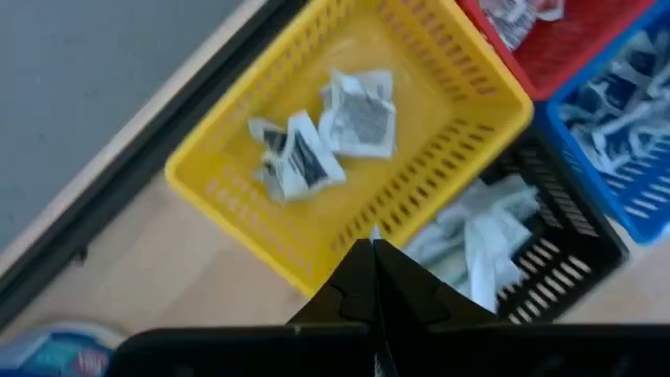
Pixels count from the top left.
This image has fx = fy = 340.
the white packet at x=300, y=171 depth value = 0.20m
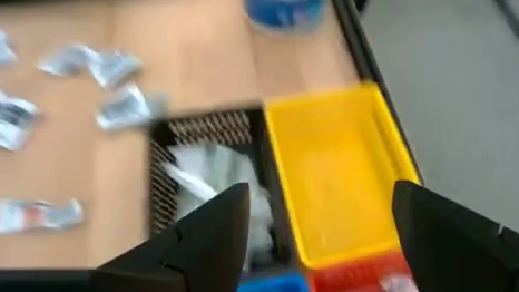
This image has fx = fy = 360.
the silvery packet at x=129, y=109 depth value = 0.40m
